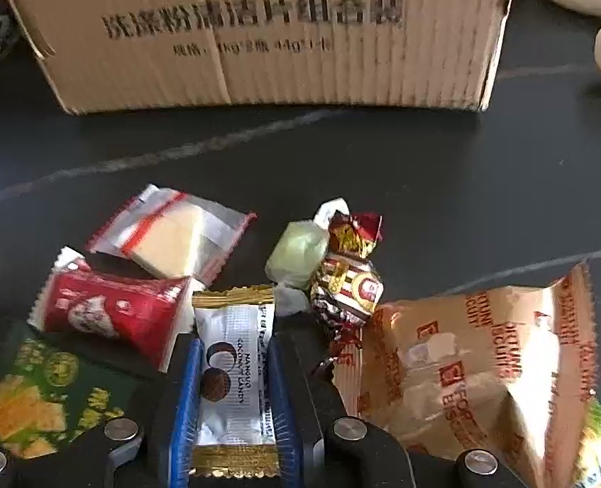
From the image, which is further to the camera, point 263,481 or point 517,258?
point 517,258

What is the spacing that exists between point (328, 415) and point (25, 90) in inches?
11.93

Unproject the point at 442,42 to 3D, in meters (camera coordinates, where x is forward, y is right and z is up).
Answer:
(0.166, 0.063, 0.084)

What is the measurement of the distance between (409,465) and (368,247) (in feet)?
0.290

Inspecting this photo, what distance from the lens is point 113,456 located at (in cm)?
6.7

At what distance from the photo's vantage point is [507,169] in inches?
7.18

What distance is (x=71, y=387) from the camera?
129mm

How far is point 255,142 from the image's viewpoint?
20.2 cm

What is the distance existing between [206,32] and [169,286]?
0.366 ft

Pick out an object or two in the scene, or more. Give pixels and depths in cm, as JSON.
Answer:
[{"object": "coconut candy", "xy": [235, 372], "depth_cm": 11.2}]

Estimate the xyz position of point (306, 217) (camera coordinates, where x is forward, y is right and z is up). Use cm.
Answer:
(17.6, 0.2, 1.1)

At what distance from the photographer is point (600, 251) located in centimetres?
15.5

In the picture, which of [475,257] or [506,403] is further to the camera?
[475,257]

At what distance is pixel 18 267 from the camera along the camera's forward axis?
0.172 meters

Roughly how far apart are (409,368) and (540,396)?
3.8 centimetres

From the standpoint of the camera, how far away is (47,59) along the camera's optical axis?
185 mm

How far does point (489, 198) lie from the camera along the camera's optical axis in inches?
6.84

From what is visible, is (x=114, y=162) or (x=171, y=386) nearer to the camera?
(x=171, y=386)
